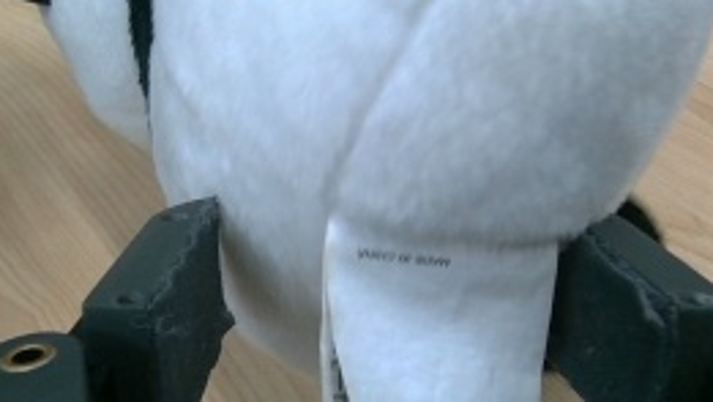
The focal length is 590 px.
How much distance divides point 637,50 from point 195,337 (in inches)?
2.93

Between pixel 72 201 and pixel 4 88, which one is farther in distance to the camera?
pixel 4 88

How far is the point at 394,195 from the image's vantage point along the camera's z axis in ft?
0.327

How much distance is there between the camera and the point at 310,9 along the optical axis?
0.102 meters

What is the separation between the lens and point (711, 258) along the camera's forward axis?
216mm

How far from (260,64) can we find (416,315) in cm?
5.3

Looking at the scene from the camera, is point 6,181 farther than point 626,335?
Yes

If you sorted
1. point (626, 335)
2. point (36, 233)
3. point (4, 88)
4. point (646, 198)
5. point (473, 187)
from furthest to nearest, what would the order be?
point (4, 88), point (36, 233), point (646, 198), point (473, 187), point (626, 335)

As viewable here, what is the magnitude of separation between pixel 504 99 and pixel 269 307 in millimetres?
69

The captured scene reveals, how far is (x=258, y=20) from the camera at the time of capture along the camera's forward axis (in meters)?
0.108

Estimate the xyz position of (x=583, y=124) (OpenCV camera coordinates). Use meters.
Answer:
(0.035, -0.012, 0.092)

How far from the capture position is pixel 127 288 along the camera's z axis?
0.068 m

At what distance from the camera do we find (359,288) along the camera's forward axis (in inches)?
4.03

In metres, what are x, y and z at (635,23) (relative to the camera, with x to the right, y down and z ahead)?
(0.039, -0.025, 0.085)

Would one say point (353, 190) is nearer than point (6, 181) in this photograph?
Yes

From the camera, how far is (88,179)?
28.6 cm

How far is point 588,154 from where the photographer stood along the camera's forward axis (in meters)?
0.095

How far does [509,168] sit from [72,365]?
68 mm

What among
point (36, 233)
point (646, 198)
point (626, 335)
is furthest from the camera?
point (36, 233)

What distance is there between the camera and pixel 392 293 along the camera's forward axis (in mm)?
102

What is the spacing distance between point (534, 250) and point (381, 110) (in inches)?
1.29

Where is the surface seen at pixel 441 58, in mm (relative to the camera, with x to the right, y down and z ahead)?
(13, -22, 93)

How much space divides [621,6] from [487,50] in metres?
0.019
